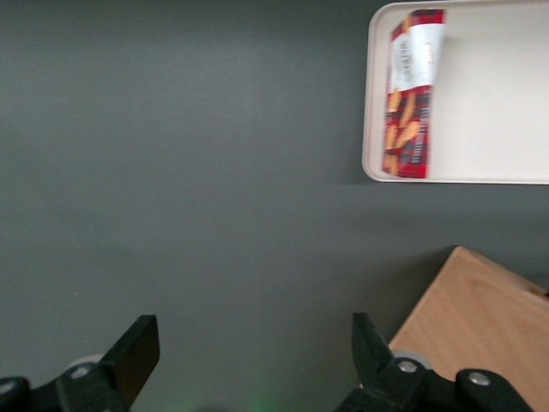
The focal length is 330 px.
Measured in 3D, the distance from pixel <295, 39> to pixel <250, 32> is 7 cm.
Weighing pixel <32, 363> against pixel <374, 268> for camera distance, the nearer is pixel <374, 268>.
Out of pixel <137, 228> and pixel <250, 32>, the one further from the camera is pixel <137, 228>.
In this image, the depth of pixel <476, 194> is roughly 54 cm.
Looking through the camera, pixel <423, 226> is about 57 cm away.
